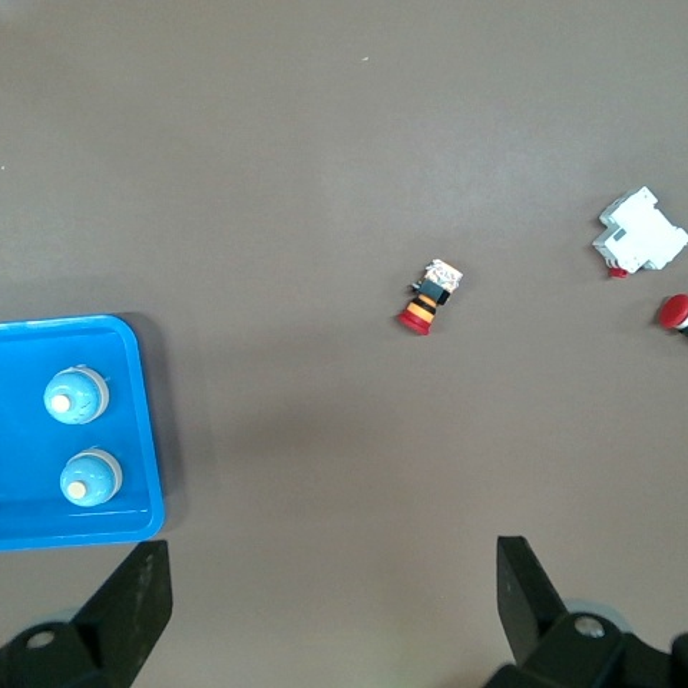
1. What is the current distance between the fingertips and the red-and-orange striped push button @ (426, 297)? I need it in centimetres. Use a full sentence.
The gap from the gripper tips to the red-and-orange striped push button @ (426, 297) is around 43.9 cm.
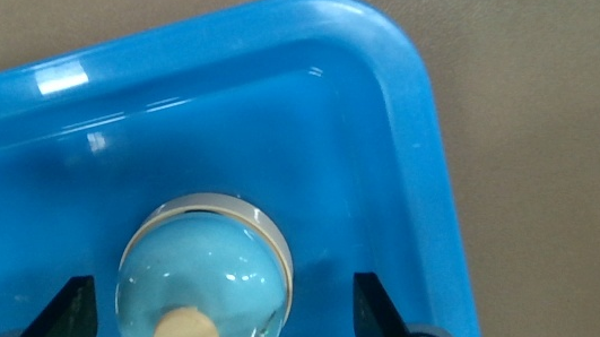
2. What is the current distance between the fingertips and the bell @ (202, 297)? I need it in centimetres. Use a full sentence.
The gap from the gripper tips to the bell @ (202, 297) is around 3.2 cm.
